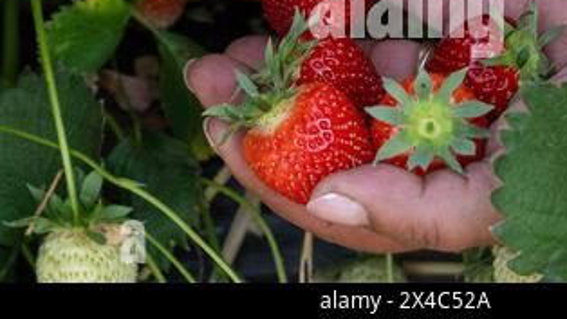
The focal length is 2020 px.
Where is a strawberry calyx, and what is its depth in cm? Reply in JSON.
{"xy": [85, 215], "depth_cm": 66.9}
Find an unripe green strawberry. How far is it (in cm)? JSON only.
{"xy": [82, 260], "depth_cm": 65.1}
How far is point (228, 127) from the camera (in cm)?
65.2
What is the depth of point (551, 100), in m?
0.587
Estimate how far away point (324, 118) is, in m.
0.625
